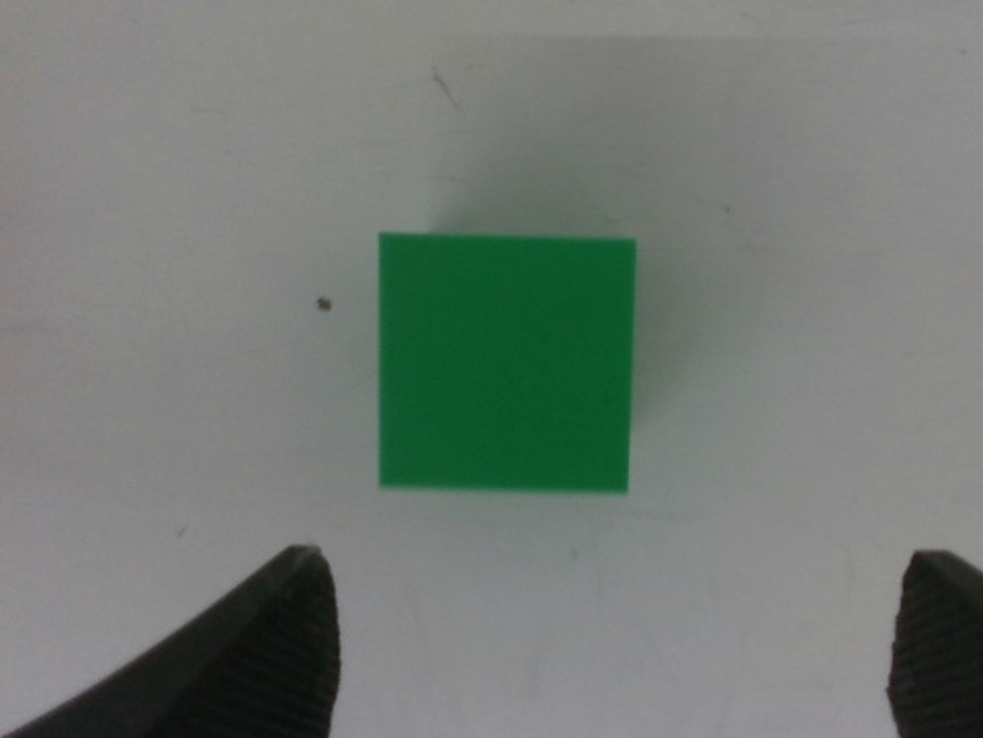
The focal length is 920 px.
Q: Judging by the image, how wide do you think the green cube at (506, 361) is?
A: 5.0cm
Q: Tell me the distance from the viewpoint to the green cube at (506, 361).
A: 18.2cm
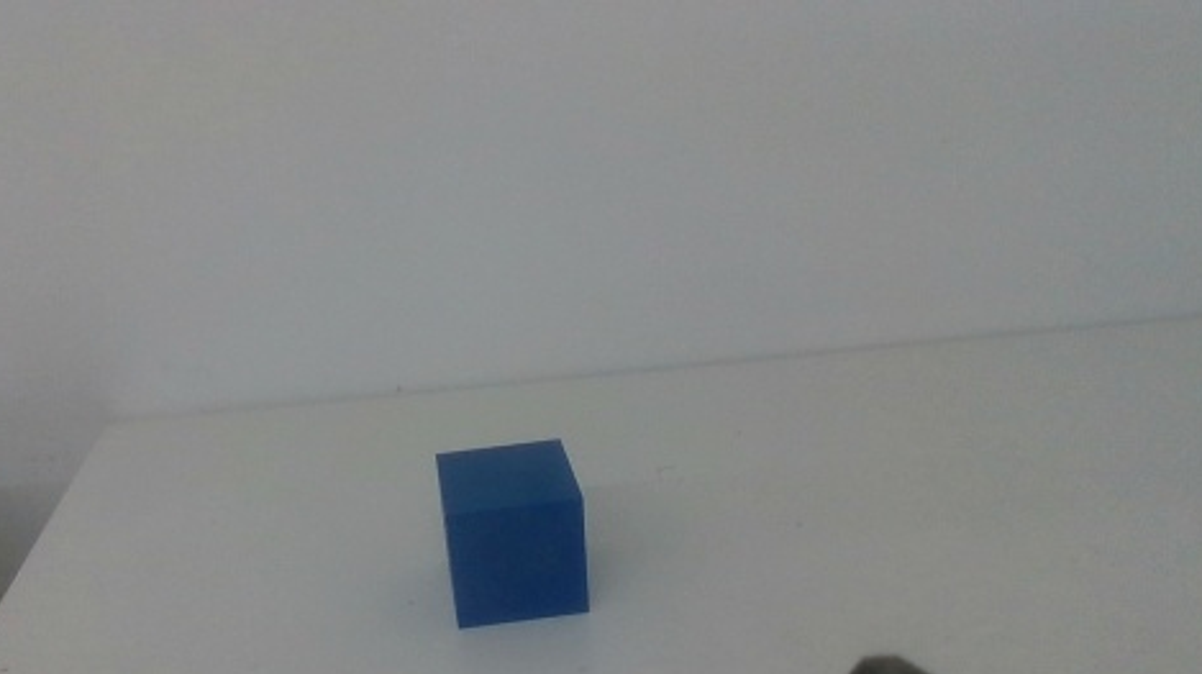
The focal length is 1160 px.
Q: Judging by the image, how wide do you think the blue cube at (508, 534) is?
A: 4.9cm
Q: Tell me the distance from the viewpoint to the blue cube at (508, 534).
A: 41.9cm
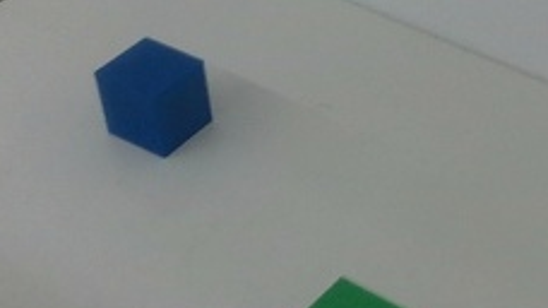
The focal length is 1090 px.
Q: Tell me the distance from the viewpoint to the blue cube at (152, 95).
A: 67.6cm
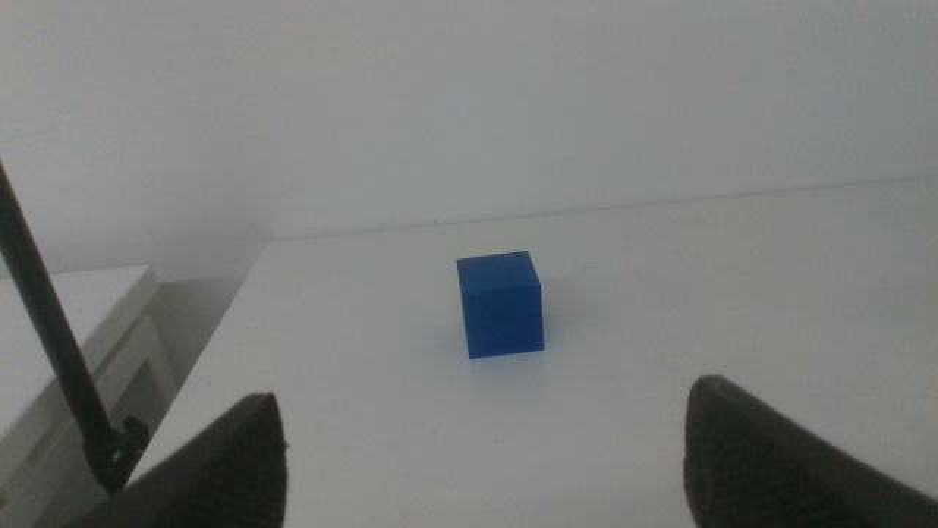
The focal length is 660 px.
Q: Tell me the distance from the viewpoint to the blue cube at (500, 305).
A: 41.9cm
